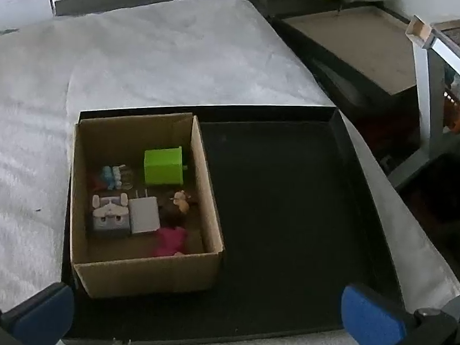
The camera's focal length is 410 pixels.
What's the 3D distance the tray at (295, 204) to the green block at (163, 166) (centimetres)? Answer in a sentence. As the crow flies, the tray at (295, 204) to the green block at (163, 166) is 18.7 centimetres.
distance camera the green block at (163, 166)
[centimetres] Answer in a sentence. From where the picture was taken, the green block at (163, 166) is about 50.2 centimetres away.
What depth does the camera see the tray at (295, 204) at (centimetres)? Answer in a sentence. The tray at (295, 204) is at a depth of 55.3 centimetres.
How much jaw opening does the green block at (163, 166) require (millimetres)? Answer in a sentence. To grasp the green block at (163, 166), the gripper must open about 47 millimetres.
